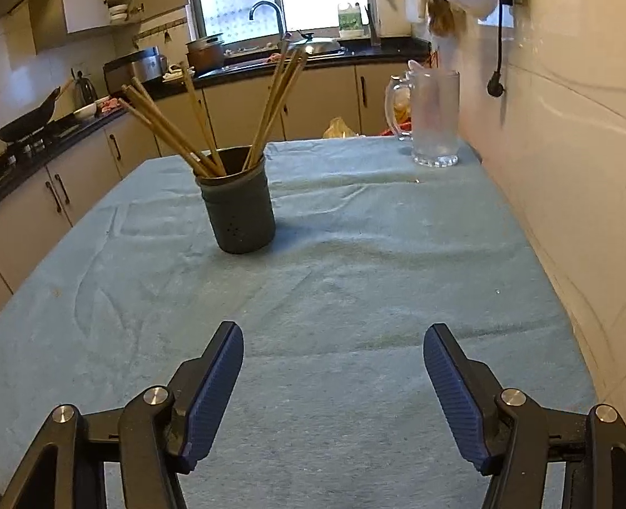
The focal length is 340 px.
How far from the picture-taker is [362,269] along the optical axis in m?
0.344

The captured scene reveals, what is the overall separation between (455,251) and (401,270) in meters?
0.067

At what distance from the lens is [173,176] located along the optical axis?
2.027ft

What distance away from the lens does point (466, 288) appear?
0.299 m

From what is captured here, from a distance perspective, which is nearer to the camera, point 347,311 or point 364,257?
point 347,311

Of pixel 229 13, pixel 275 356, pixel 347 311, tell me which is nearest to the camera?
pixel 275 356

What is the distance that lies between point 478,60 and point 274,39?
1573 millimetres

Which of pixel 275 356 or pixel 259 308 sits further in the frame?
pixel 259 308

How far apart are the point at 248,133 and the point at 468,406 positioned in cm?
168.2

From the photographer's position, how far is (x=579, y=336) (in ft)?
1.248

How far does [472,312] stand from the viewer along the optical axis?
0.904ft

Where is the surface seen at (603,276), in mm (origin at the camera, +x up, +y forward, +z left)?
(-34, 324, -376)

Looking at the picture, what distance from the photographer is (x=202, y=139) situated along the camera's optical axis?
1633 mm

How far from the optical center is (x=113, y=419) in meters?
0.069

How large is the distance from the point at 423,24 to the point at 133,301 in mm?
1618

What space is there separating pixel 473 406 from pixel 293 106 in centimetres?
159.1

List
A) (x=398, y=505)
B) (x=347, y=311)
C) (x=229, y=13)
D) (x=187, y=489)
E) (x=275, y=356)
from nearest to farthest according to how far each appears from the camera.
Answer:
(x=398, y=505)
(x=187, y=489)
(x=275, y=356)
(x=347, y=311)
(x=229, y=13)

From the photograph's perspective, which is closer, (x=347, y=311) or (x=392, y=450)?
(x=392, y=450)

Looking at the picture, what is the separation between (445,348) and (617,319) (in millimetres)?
388

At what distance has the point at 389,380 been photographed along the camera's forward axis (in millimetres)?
239

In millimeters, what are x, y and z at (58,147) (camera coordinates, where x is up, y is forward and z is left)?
(391, 995, 990)

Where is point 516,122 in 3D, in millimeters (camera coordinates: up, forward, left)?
(263, 563, -408)

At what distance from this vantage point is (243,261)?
0.380 metres
